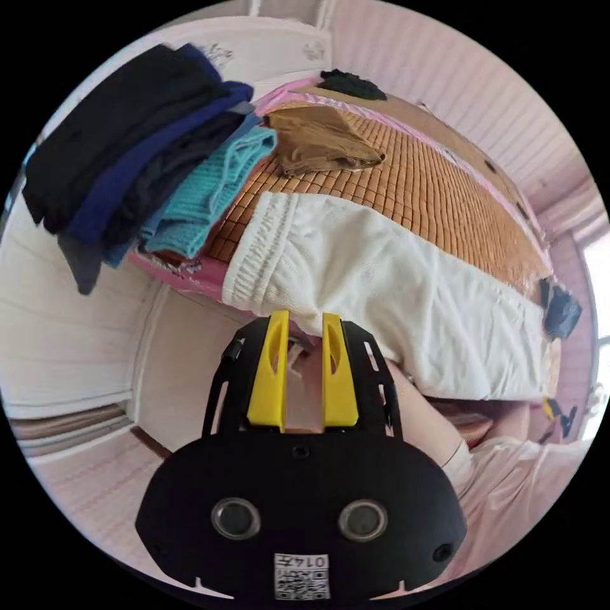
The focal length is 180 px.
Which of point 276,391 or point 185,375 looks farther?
point 185,375

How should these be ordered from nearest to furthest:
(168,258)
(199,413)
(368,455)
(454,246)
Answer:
(368,455), (168,258), (454,246), (199,413)

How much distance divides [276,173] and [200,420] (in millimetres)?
1068

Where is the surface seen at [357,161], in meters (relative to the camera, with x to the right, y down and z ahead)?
(0.110, -0.323, 0.298)

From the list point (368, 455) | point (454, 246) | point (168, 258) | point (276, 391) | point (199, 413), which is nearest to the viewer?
point (368, 455)

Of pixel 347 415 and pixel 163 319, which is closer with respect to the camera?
pixel 347 415

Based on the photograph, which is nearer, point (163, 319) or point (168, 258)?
point (168, 258)

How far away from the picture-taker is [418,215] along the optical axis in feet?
1.071

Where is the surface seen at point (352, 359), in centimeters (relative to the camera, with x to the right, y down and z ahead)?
(2.2, 2.4, 8.4)

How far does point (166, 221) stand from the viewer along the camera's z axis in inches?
6.97

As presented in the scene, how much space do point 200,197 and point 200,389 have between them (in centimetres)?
85.7

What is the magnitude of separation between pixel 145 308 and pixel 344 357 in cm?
106.0

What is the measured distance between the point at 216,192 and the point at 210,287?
198 millimetres

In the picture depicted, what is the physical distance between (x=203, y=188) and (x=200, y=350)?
76.5 cm

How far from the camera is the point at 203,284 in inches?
12.60

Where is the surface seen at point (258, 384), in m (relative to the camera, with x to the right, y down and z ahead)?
(-0.020, 0.031, 0.071)

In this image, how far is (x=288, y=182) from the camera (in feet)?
1.039

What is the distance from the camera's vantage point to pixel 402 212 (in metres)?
0.322

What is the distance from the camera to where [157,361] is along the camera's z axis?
0.722 metres

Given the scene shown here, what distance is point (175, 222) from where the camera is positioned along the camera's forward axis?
0.178 meters

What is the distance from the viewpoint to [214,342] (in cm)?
75.1

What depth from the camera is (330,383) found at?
0.074 metres

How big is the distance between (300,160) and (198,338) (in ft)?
2.646
